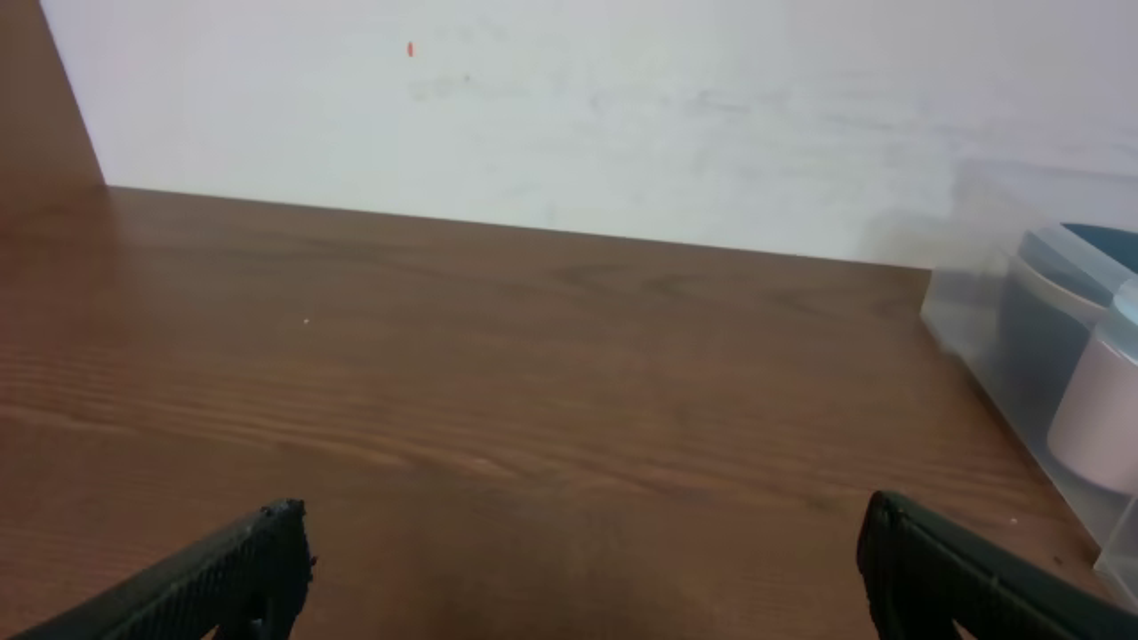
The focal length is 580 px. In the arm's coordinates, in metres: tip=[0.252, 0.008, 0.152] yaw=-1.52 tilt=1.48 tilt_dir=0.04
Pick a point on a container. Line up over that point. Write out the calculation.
Container: pixel (1028, 312)
Spot straight below the gripper: below the picture
Gap right in the picture ≈ 0.315 m
Gap up in the picture ≈ 0.264 m
Picture right, in the arm's axes = (cos(yaw), sin(yaw)) = (cos(-1.52), sin(-1.52)) = (0.051, -0.999)
Picture up, in the arm's axes = (-sin(yaw), cos(yaw)) = (0.999, 0.051)
Move = gap right × picture right + gap up × picture up = 0.315 × (0.051, -0.999) + 0.264 × (0.999, 0.051) = (0.280, -0.301) m
New position = tip + move = (0.252, 0.008) + (0.280, -0.301) = (0.532, -0.293) m
Distance to move = √(0.280² + (-0.301)²) = 0.411 m
Lined up before the move (within 0.02 m)? 0.411 ≥ 0.02, so no
